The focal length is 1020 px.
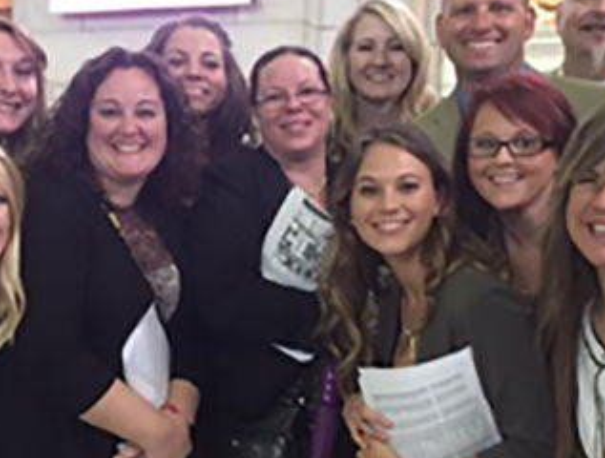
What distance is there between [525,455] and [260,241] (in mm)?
822

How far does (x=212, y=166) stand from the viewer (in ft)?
8.54

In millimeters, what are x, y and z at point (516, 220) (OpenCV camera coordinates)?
(479, -16, 2346)

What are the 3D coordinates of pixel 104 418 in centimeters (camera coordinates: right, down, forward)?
(-44, 42, 219)

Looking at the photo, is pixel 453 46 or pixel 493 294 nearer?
pixel 493 294

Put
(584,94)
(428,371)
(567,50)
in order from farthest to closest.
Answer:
(567,50)
(584,94)
(428,371)

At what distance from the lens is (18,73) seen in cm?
274

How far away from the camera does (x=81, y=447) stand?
2226 millimetres

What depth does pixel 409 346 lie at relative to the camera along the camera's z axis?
2.22 meters

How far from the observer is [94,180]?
243 centimetres

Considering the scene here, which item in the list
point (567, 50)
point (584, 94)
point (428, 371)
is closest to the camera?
point (428, 371)

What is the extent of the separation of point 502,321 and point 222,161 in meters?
0.90

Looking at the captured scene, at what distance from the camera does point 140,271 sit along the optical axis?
231 cm

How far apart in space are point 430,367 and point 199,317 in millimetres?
637

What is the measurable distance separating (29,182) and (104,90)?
277 mm

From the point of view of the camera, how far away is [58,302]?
2.18 m

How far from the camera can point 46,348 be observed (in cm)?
215

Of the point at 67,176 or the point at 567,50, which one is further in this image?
the point at 567,50

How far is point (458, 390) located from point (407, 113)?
48.4 inches

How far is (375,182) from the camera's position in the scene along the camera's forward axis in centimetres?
224

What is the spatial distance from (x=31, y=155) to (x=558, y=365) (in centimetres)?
132

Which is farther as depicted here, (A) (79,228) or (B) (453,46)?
(B) (453,46)

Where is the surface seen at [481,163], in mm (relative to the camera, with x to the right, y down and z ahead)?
(387, -140, 2273)
